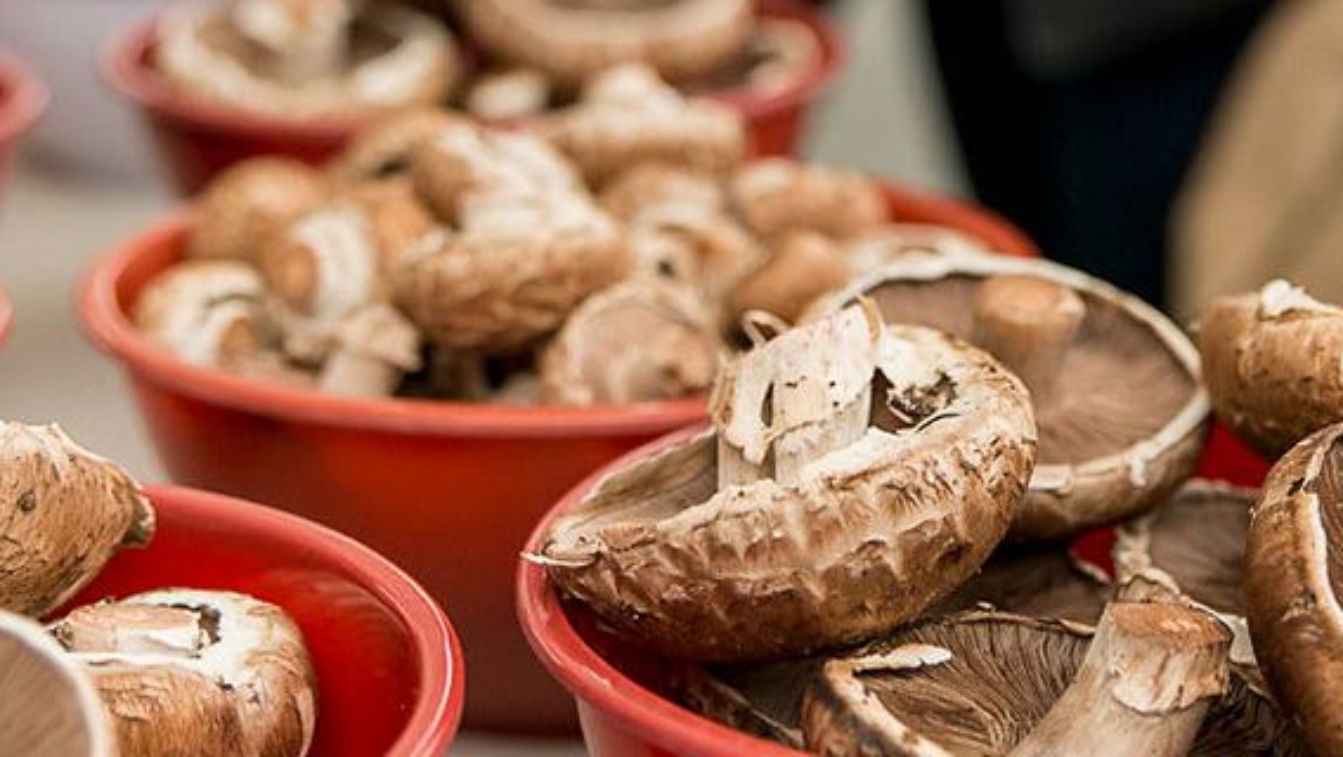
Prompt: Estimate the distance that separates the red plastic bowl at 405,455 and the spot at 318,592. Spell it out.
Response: Ten centimetres.

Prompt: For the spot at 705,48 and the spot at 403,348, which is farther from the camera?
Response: The spot at 705,48.

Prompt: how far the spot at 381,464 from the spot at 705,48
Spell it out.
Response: Thirty-seven centimetres.

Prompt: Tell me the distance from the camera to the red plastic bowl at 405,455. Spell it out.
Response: Seventy-nine centimetres.

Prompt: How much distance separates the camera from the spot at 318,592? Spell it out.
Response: Sixty-nine centimetres.

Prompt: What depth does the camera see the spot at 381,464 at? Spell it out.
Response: Seventy-nine centimetres.

